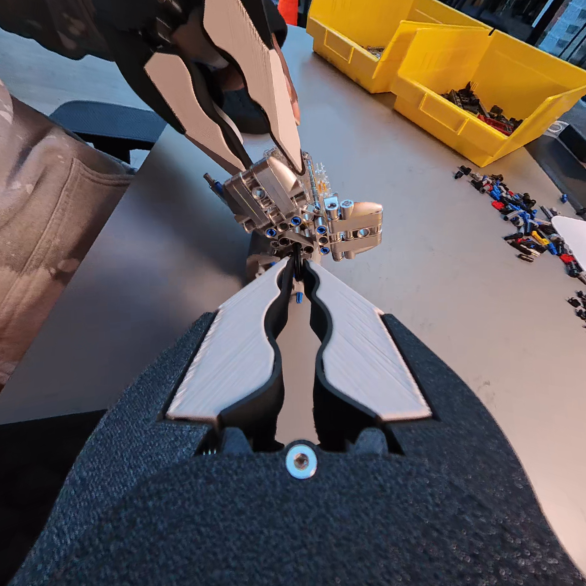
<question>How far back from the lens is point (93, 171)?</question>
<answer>About 246 mm</answer>
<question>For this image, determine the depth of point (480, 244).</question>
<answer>About 301 mm</answer>
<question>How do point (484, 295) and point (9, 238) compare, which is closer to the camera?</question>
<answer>Point (9, 238)</answer>
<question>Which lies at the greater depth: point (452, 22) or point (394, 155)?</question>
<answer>Point (452, 22)</answer>
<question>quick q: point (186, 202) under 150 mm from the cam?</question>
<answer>No</answer>
